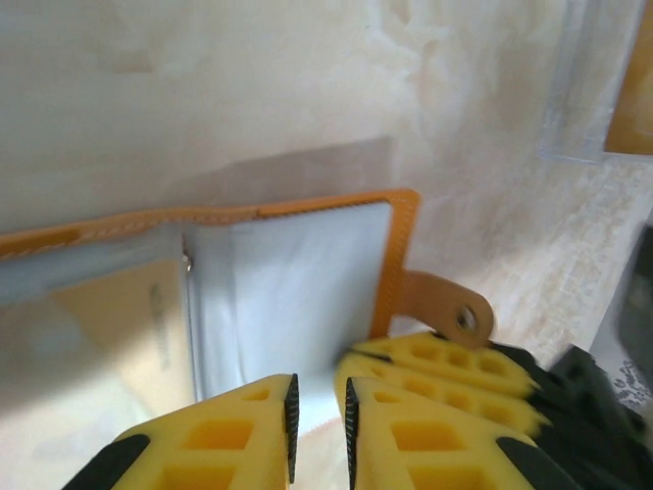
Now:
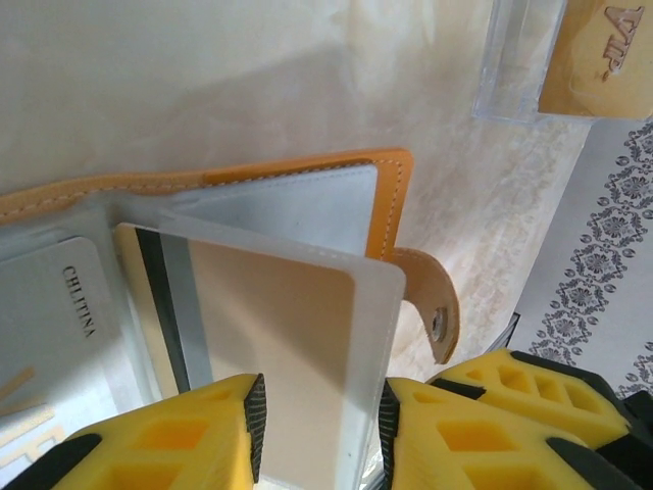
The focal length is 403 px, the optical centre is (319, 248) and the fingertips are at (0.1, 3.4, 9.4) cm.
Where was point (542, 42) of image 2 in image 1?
[607, 85]
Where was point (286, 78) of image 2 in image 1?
[365, 129]
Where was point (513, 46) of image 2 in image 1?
[577, 90]
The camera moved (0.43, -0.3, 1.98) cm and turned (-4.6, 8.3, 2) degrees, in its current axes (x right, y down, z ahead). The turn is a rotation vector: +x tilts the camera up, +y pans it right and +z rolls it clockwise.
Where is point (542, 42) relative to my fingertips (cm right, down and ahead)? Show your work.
Same point in image 1: (607, 85)
Lens distortion: small, but there's too little parallax to triangulate reliably
Depth ≈ 20.4 cm
Right of the camera ≈ 11.4 cm
Down from the camera ≈ -10.6 cm
From the fingertips = (right, down, depth) − fingertips = (11.4, -10.6, 20.4) − (0.1, 3.4, 9.4) = (11.3, -14.0, 11.0) cm
Is that point where the fingertips would close? no
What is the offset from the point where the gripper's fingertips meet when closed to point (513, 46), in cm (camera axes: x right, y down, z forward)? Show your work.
Same point in image 1: (577, 90)
Lens distortion: small
With the camera's turn undone = (577, 90) rotated by (4.6, -8.3, -2) degrees = (503, 58)
Shift in y = 58 − 46 = 12 px
Pixels from centre = 58 − 248 = -190 px
Depth = (focal length × move down − pixels from centre × move ahead) / shift = (403 × (-0.3) − (-190) × 1.98) / 12 = (-120.9 − (-376.2)) / 12 = 255.3 / 12 = 21.3 cm
Right of the camera ≈ 10.4 cm
Down from the camera ≈ -10.9 cm
From the fingertips = (right, down, depth) − fingertips = (10.4, -10.9, 21.3) − (0.1, 3.4, 9.4) = (10.3, -14.3, 11.9) cm
Is that point where the fingertips would close? no
